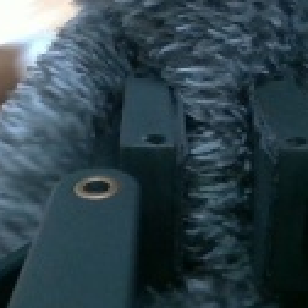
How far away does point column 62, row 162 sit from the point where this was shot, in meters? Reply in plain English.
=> Seen from the camera, point column 62, row 162 lies at a depth of 0.106 meters.
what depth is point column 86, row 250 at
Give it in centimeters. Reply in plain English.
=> The depth of point column 86, row 250 is 6.6 centimeters.
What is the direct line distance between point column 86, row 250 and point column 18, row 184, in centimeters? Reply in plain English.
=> Measured point to point, point column 86, row 250 and point column 18, row 184 are 4.2 centimeters apart.
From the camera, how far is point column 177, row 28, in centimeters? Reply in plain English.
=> The depth of point column 177, row 28 is 10.3 centimeters.
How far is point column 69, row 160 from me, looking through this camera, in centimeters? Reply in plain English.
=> The z-distance from the camera to point column 69, row 160 is 10.6 centimeters.
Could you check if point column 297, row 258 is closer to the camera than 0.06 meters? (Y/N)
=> N
